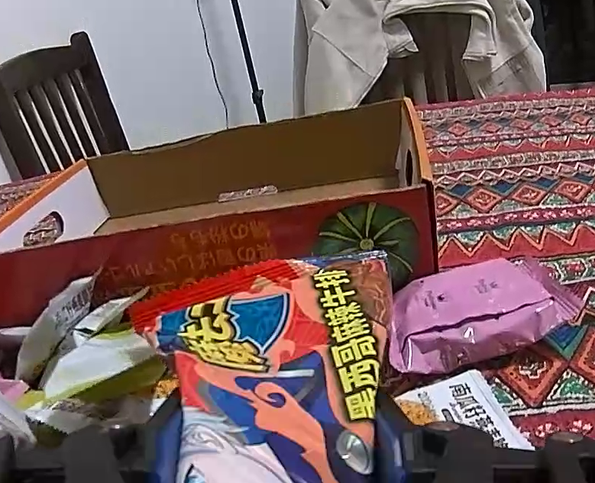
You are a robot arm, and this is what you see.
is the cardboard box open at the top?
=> yes, it's open
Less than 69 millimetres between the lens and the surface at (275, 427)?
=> No.
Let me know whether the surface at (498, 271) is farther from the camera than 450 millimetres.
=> No.
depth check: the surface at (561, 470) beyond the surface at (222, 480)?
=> No.
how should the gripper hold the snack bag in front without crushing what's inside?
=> gently, with light grip force
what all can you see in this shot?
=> An open cardboard box, several snack packets, a patterned red tablecloth, wooden chairs and a cream garment draped over one of them.
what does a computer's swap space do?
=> uses disk as overflow for RAM
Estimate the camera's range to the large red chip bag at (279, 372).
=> ~139 millimetres.
